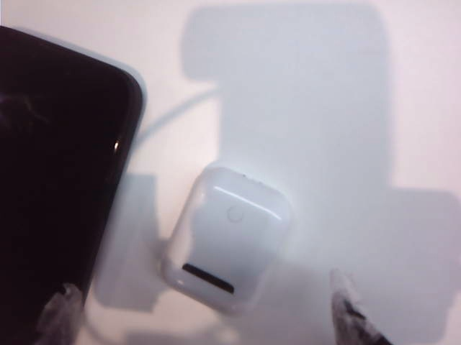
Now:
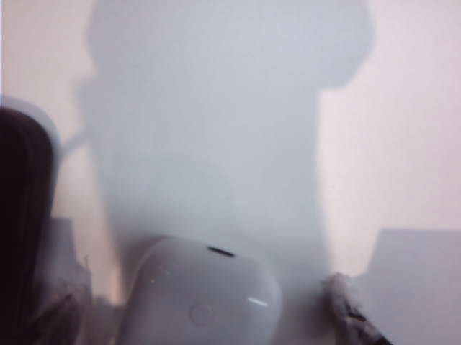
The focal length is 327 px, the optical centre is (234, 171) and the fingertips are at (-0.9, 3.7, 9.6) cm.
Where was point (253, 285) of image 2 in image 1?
[273, 203]
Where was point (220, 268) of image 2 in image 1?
[251, 187]
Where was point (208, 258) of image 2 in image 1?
[243, 180]
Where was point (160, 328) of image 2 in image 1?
[204, 222]
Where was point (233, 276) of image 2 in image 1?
[259, 194]
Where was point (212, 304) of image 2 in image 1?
[243, 209]
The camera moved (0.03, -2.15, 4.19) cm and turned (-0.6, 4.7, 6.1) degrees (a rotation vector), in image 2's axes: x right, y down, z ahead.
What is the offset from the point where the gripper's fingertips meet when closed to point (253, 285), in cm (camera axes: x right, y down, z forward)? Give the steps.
In image 1: (273, 203)
Lens distortion: small
Corrected for the turn = (273, 203) rotated by (0.6, -4.7, -6.1) degrees = (249, 196)
Shift in y = 196 - 285 = -89 px
Pixels from centre = 196 - 171 = 25 px
Depth = (focal length × move down - pixels from centre × move ahead) / shift = (327 × (-2.15) - 25 × 4.19) / (-89) = (-703.05 - 104.75) / (-89) = -807.8 / (-89) = 9.1 cm
Right of the camera = (x - centre x) × depth / focal length = (253 - 234) × 9.1 / 327 = 0.5 cm
Down from the camera = (y - centre y) × depth / focal length = (285 - 171) × 9.1 / 327 = 3.2 cm
Offset = (right, down, depth) - fingertips = (0.5, 3.2, 9.1) - (-0.9, 3.7, 9.6) = (1.4, -0.5, -0.5) cm
Would the fingertips close on that exact spot? yes
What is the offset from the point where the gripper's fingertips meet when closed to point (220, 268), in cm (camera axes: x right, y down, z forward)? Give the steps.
In image 1: (251, 187)
Lens distortion: small
Corrected for the turn = (251, 187) rotated by (0.6, -4.7, -6.1) degrees = (226, 183)
Shift in y = 183 - 268 = -85 px
Pixels from centre = 183 - 171 = 12 px
Depth = (focal length × move down - pixels from centre × move ahead) / shift = (327 × (-2.15) - 12 × 4.19) / (-85) = (-703.05 - 50.28) / (-85) = -753.33 / (-85) = 8.9 cm
Right of the camera = (x - centre x) × depth / focal length = (220 - 234) × 8.9 / 327 = -0.4 cm
Down from the camera = (y - centre y) × depth / focal length = (268 - 171) × 8.9 / 327 = 2.6 cm
Offset = (right, down, depth) - fingertips = (-0.4, 2.6, 8.9) - (-0.9, 3.7, 9.6) = (0.5, -1.1, -0.7) cm
Would the fingertips close on that exact spot? maybe
